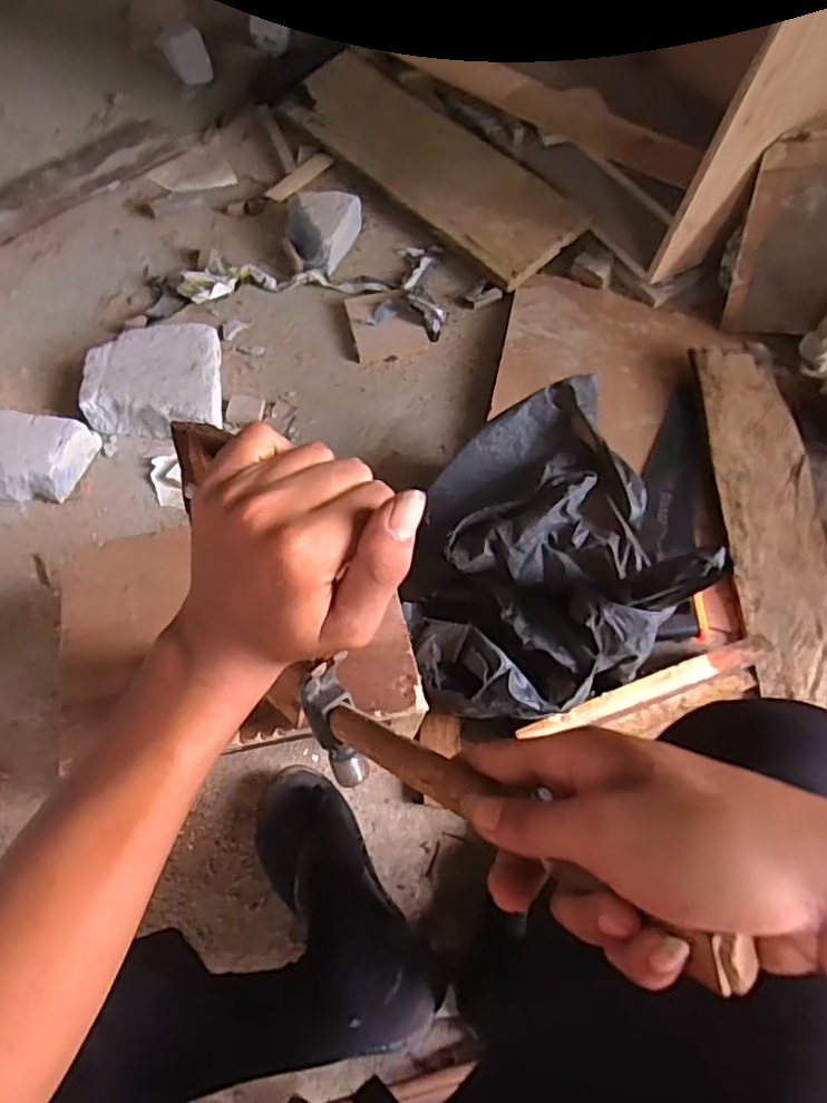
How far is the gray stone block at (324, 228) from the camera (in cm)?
108.3
